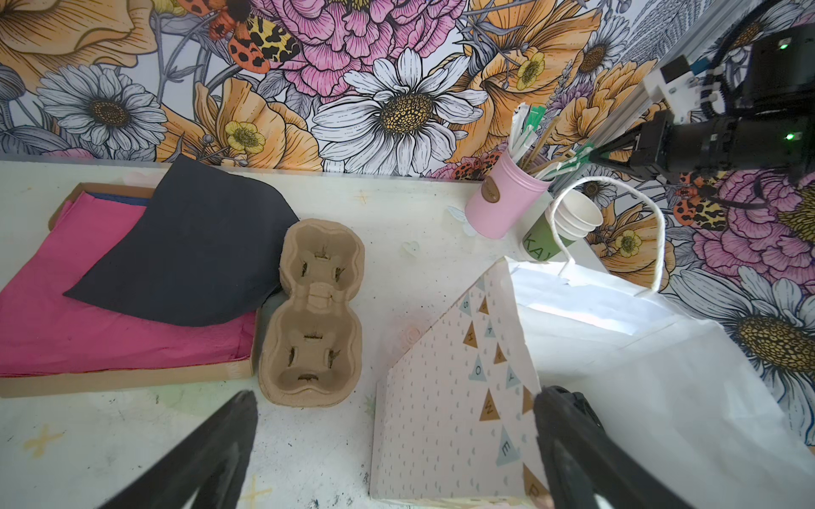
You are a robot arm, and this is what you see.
- In a sideways sweep starting at the far left edge of the camera view, does the gripper line up with the brown cup carrier located at column 310, row 368 after or before its current spot?
- before
- Suppose a robot drags the cardboard box located at column 117, row 378 a little to the left. Relative to the image, is that toward the centre or away from the centre?
- away from the centre
